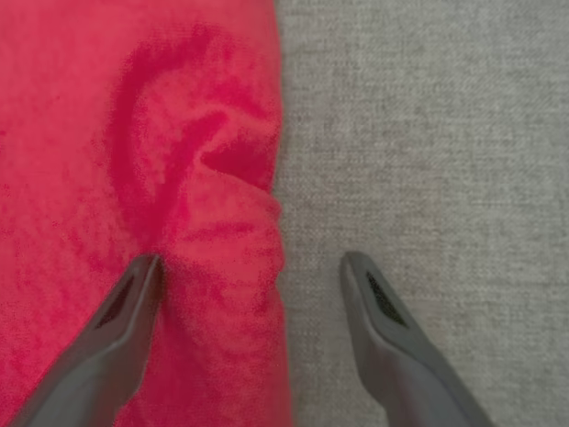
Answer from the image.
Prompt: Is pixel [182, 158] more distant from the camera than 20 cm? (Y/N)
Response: N

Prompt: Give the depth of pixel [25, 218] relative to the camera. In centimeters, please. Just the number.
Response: 11.9

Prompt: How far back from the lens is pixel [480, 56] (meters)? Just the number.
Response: 0.116

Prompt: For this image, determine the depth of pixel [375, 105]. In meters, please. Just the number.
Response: 0.117

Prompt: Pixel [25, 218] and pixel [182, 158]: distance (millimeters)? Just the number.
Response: 48

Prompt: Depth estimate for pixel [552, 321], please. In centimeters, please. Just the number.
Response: 10.0

